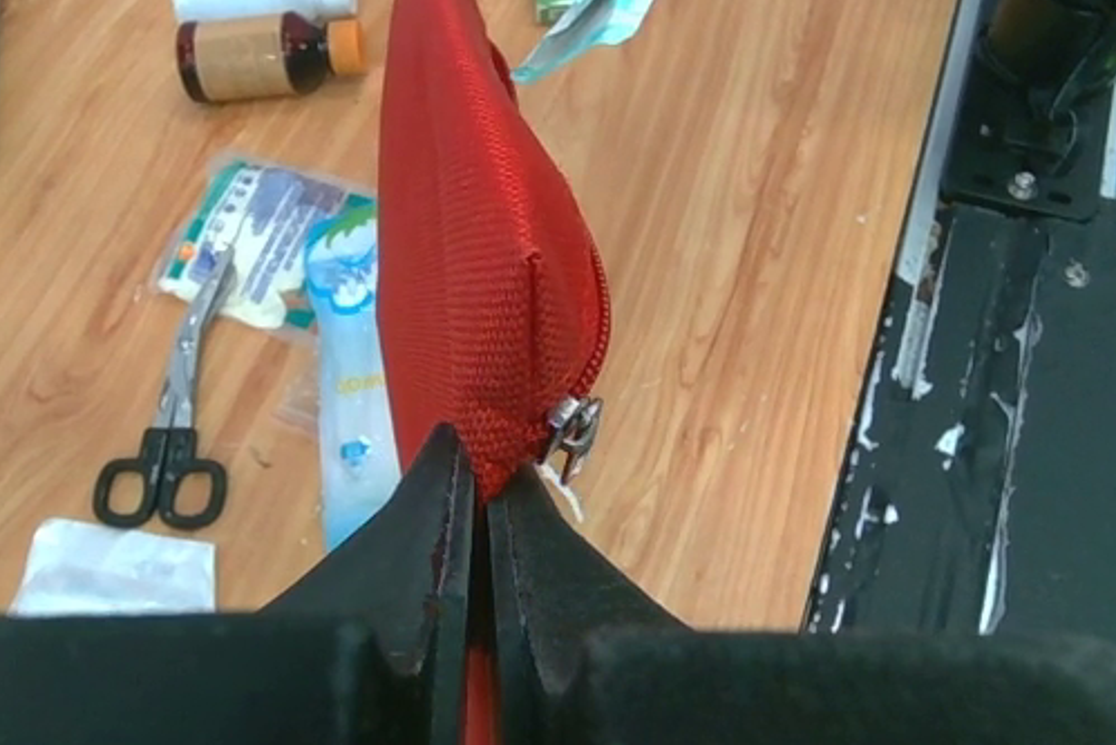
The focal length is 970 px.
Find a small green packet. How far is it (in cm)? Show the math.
Pixel: (271, 200)
Endpoints: (226, 315), (294, 169)
Size in the image = sqrt((294 - 226)^2 + (315 - 169)^2) = 161 px
Actual size: about 8.7 cm
Depth = focal length * actual size / size in the image = 970 * 8.7 / 161 = 52.4 cm
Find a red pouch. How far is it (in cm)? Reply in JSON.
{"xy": [495, 294], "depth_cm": 11.7}
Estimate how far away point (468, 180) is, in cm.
13.0
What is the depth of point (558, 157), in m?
0.512
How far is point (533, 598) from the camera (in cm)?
8.3
